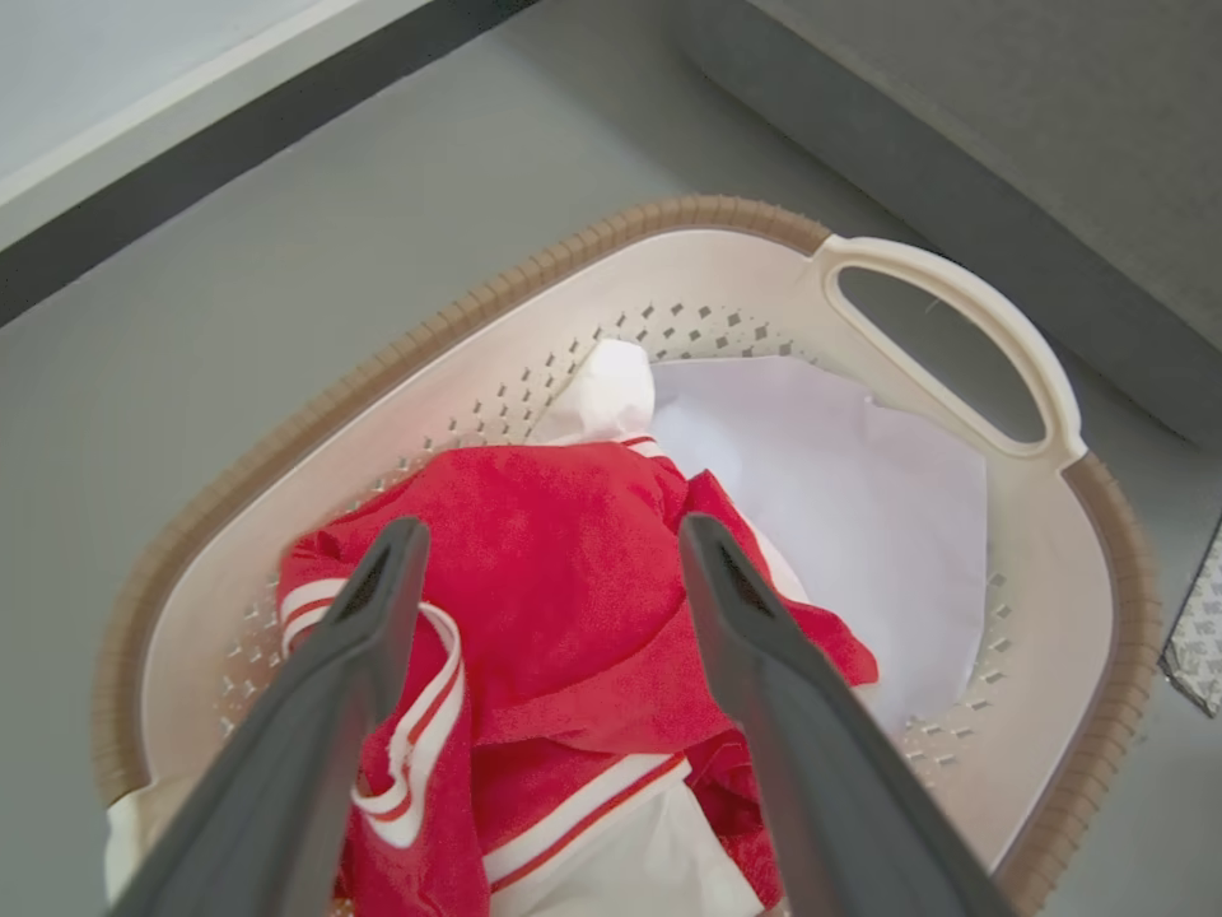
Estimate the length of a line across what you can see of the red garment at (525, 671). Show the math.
Real size ≈ 15.0 cm
Edge pixels: (513, 448), (536, 874)
Apparent size = √((536 − 513)² + (874 − 448)²) = 427 px
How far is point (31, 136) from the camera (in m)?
0.313
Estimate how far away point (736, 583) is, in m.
0.089
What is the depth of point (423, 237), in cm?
41.1
